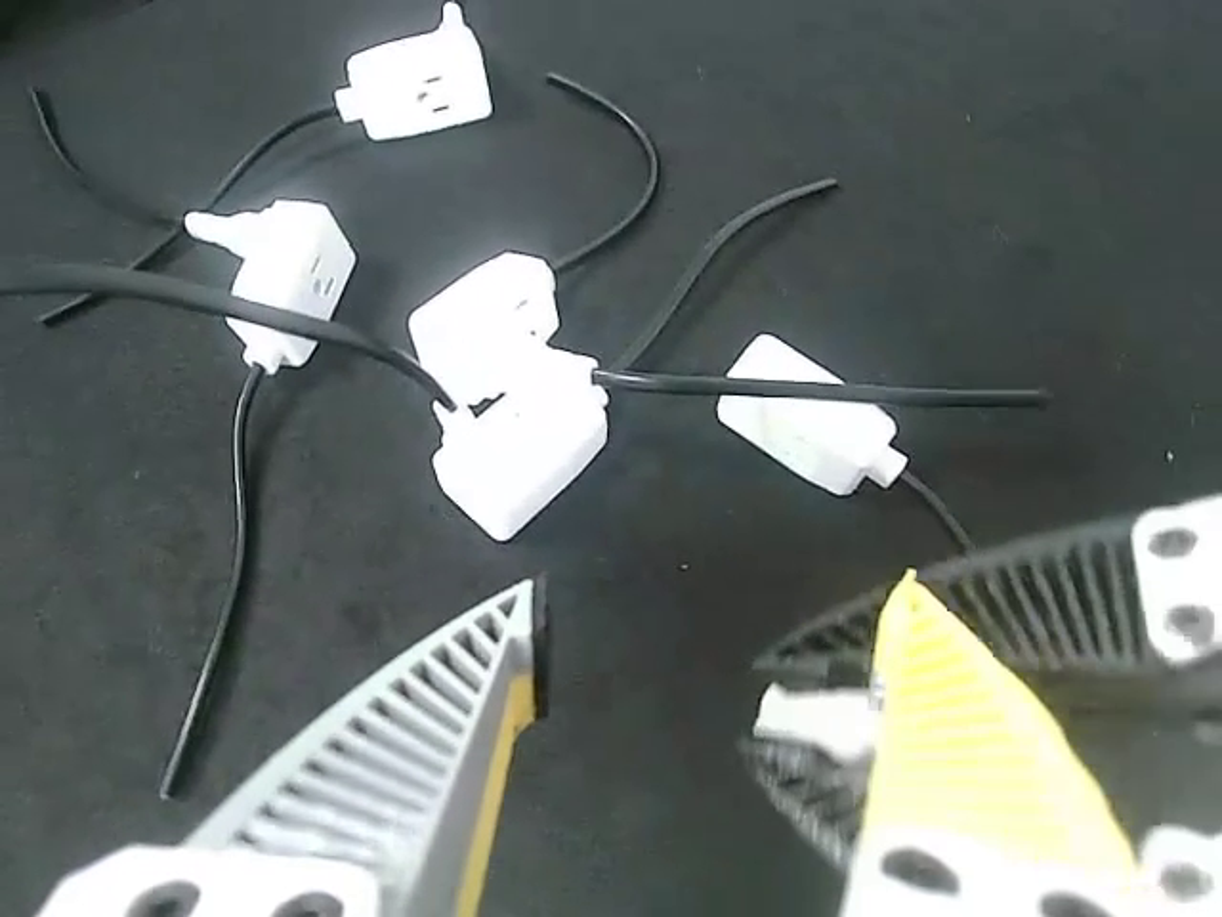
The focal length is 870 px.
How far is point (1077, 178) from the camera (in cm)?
31.9
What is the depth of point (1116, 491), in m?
0.27
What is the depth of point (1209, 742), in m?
0.11
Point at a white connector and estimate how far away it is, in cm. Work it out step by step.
Position in the image: (422, 85)
Edge pixels: (358, 119), (480, 52)
Size in the image = sqrt((480 - 358)**2 + (119 - 52)**2) = 139 px
Physical size ~ 5.2 cm
Distance = focal length * physical size / size in the image = 870 * 5.2 / 139 = 32.5 cm
